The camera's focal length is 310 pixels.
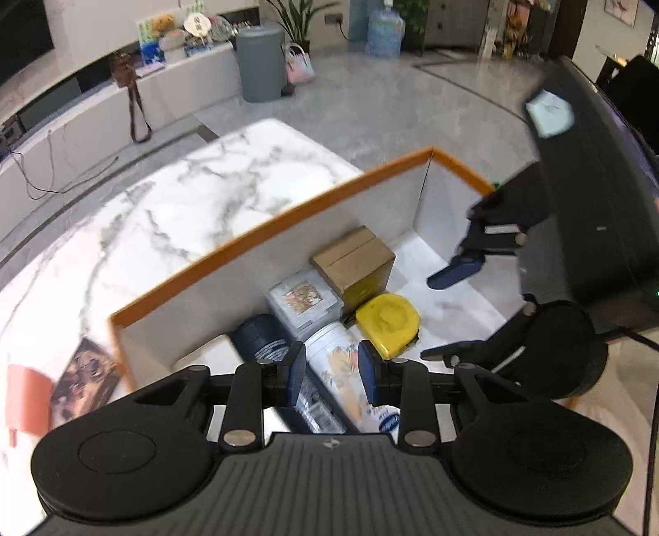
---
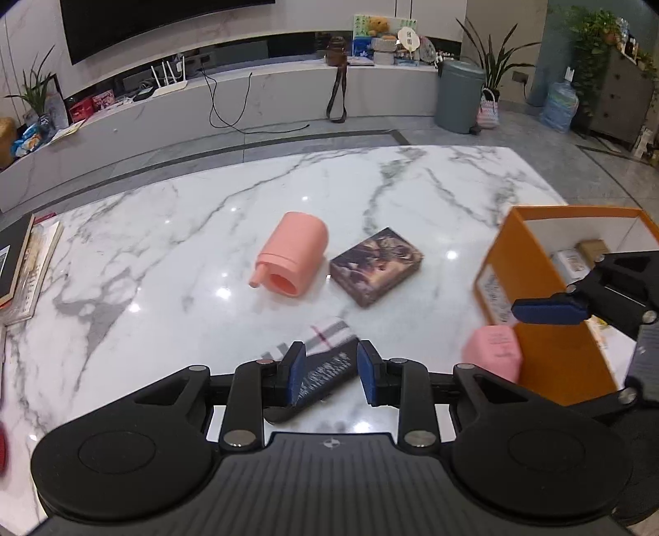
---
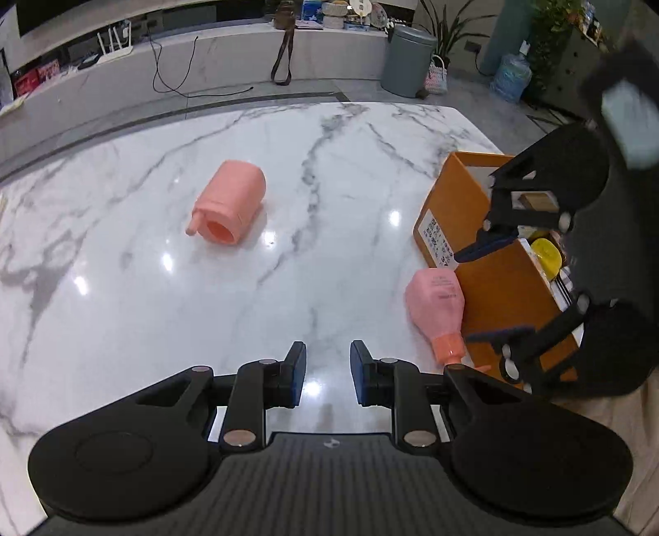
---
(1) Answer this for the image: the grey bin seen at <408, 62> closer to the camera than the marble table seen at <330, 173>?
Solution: No.
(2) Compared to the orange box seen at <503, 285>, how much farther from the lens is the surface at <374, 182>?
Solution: 6.9 inches.
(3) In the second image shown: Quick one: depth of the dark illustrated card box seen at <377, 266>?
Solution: 12.4 inches.
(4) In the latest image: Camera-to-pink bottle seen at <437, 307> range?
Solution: 9.8 inches.
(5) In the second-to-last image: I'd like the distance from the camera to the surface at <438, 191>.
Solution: 17.3 inches.
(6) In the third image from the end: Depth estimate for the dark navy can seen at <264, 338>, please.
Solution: 9.4 inches.
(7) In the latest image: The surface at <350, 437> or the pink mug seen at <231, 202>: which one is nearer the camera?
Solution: The surface at <350, 437>.
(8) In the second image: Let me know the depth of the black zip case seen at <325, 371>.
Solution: 9.6 inches.
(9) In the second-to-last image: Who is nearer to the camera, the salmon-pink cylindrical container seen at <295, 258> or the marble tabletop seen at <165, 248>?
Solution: The salmon-pink cylindrical container.
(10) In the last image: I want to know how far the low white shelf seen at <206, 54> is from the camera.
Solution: 45.2 inches.
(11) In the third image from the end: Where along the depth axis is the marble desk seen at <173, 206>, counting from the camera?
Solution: 14.6 inches.
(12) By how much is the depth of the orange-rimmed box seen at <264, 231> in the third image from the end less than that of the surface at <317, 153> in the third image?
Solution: 8.2 inches.
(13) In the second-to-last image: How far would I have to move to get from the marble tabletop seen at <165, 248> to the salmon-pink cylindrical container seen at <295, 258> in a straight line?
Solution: 8.2 inches.
